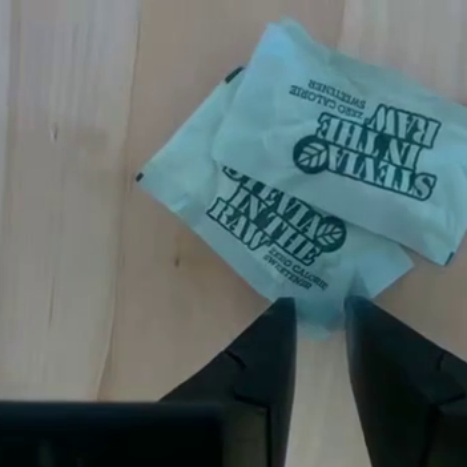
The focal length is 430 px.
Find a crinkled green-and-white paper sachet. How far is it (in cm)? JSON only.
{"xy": [337, 132], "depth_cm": 9.7}
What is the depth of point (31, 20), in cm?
10.6
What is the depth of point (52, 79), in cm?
10.8
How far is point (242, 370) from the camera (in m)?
0.068
